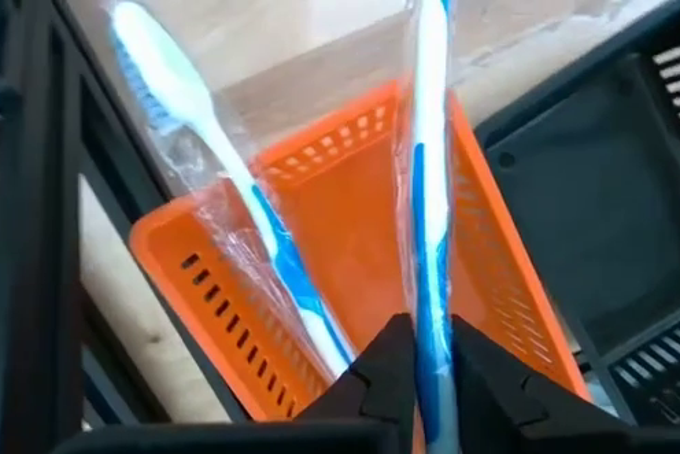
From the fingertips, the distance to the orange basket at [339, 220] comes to 113mm.
